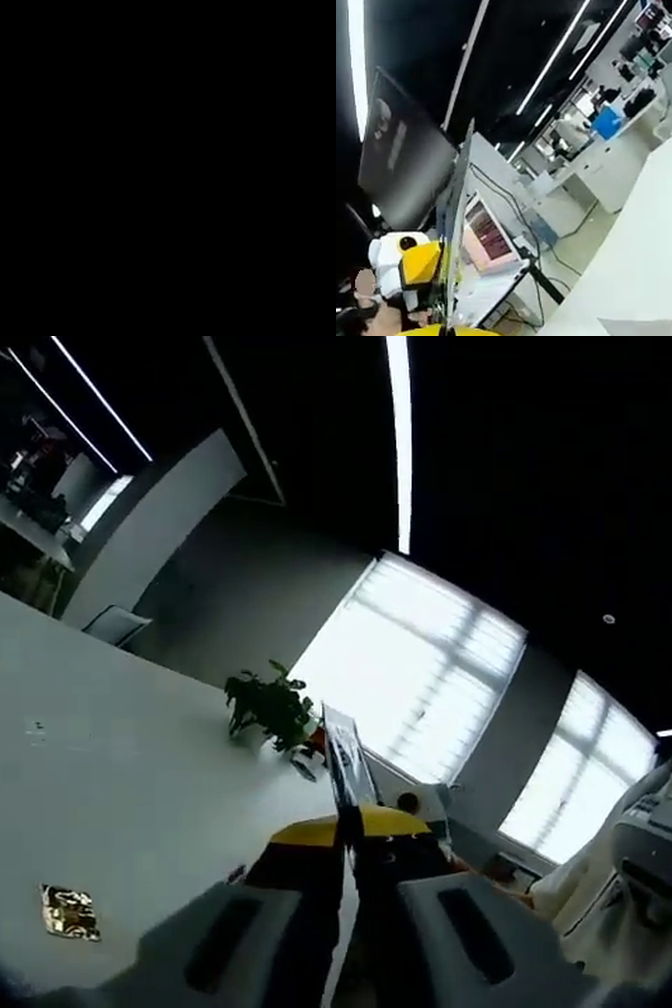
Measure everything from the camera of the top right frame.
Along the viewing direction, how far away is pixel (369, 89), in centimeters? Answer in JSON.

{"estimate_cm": 209.1}

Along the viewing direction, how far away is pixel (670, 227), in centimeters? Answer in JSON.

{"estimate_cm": 49.5}

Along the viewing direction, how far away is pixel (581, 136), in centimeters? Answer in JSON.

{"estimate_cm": 433.7}

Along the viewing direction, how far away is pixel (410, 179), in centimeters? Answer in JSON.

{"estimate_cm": 76.0}

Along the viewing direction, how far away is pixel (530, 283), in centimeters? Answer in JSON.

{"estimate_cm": 209.4}

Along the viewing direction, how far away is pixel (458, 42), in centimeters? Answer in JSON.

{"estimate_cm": 293.9}

